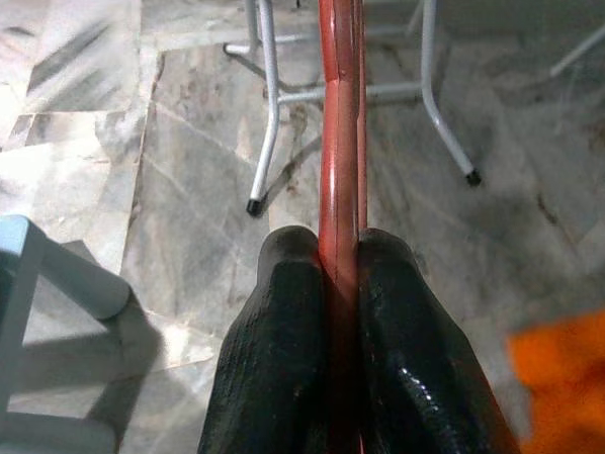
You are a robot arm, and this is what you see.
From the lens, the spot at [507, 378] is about seventy-two centimetres away.
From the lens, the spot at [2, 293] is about fifty-one centimetres away.
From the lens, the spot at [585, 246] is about eighty-three centimetres away.
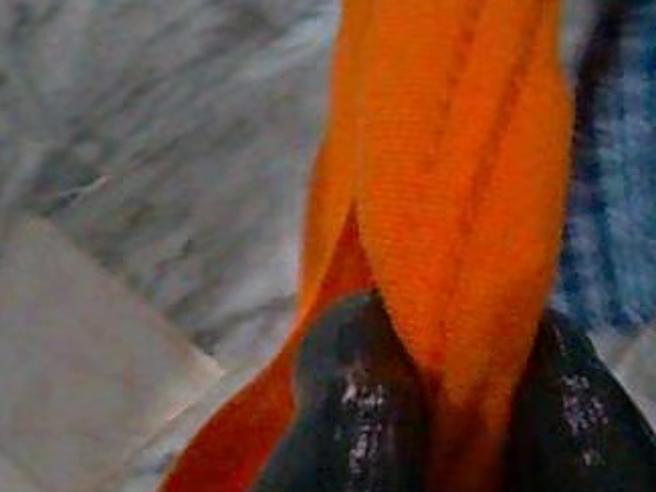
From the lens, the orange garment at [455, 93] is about seven centimetres away.
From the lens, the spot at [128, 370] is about eighty-eight centimetres away.
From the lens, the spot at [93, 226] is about one hundred centimetres away.
